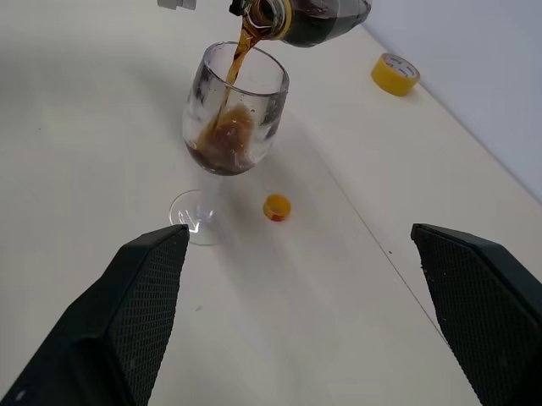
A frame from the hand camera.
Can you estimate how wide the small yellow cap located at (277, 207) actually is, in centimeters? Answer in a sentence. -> The small yellow cap located at (277, 207) is approximately 3.2 cm in width.
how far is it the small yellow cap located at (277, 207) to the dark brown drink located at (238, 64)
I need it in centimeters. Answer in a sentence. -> The estimated distance from the dark brown drink located at (238, 64) to the small yellow cap located at (277, 207) is 17.2 cm.
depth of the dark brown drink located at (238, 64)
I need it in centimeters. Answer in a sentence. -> Along the camera's viewing axis, the dark brown drink located at (238, 64) is 23.9 cm out.
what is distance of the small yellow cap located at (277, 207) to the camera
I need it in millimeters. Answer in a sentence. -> The small yellow cap located at (277, 207) has a depth from the camera of 371 mm.
